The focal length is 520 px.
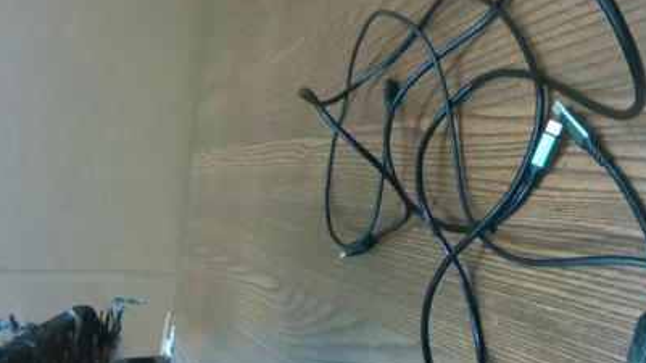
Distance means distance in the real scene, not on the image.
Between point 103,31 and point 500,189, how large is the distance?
0.861m

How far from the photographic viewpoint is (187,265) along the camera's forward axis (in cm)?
96.3

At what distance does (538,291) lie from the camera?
0.941ft

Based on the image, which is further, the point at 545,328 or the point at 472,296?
the point at 472,296

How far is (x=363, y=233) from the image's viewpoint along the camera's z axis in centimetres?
45.6

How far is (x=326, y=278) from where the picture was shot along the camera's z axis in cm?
50.9

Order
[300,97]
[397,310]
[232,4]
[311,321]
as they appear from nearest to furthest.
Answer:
[397,310] < [311,321] < [300,97] < [232,4]

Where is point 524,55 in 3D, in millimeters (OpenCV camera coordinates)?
(122, -76, 302)

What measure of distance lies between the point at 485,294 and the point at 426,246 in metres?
0.066

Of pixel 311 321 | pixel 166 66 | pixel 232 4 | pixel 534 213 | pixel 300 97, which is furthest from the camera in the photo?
pixel 166 66

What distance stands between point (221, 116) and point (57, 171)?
30.4cm

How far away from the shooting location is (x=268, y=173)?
66.6 centimetres

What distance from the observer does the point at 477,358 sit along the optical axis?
32.2cm

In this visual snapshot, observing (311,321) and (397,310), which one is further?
(311,321)

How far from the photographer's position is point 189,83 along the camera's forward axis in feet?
3.403

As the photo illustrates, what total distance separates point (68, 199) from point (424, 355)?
0.772 metres

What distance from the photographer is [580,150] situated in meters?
0.268

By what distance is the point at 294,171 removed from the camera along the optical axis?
596mm

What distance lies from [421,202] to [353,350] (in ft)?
0.510

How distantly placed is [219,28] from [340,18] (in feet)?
1.557

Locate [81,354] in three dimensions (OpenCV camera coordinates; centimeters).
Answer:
(-3.8, 2.7, 8.9)

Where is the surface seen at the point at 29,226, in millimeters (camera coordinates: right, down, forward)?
(-478, 72, 918)

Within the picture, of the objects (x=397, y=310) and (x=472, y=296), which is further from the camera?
(x=397, y=310)
